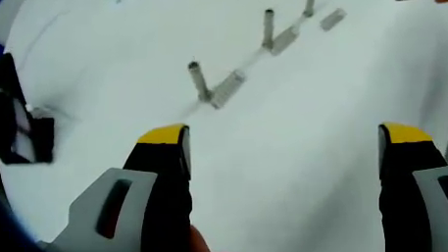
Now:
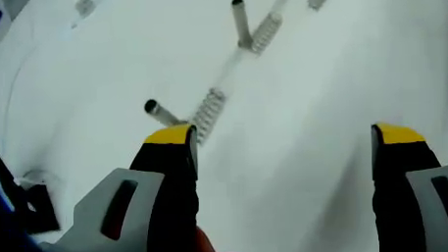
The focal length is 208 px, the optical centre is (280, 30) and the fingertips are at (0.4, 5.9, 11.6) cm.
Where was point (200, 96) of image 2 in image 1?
[225, 74]
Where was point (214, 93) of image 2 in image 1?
[236, 74]
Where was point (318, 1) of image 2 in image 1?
[329, 24]
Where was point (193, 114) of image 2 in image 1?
[216, 86]
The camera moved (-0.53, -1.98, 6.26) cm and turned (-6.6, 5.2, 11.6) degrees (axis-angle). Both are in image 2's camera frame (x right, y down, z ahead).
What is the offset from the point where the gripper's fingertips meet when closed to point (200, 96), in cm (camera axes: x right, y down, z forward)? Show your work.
Same point in image 1: (225, 74)
Lens distortion: too large to triangulate
Depth ≈ 17.7 cm
Right of the camera ≈ -7.5 cm
Down from the camera ≈ 6.2 cm
From the fingertips = (right, down, depth) − fingertips = (-7.5, 6.2, 17.7) − (0.4, 5.9, 11.6) = (-7.9, 0.3, 6.1) cm
Between the fingers? no
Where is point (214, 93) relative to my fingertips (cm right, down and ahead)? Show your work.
Same point in image 1: (236, 74)
Lens distortion: small
Corrected for the turn = (236, 74) rotated by (6.6, -5.2, -11.6) degrees = (225, 60)
Parallax in y = 60 − 93 = -33 px
Pixels from centre = 60 − 30 = 30 px
Depth = (focal length × move down − pixels from centre × move ahead) ÷ parallax = (208 × (-1.98) − 30 × 6.26) ÷ (-33) = (-411.84 − 187.8) ÷ (-33) = -599.64 ÷ (-33) = 18.2 cm
Right of the camera ≈ -6.2 cm
Down from the camera ≈ 5.9 cm
From the fingertips = (right, down, depth) − fingertips = (-6.2, 5.9, 18.2) − (0.4, 5.9, 11.6) = (-6.6, 0.0, 6.6) cm
Between the fingers? no
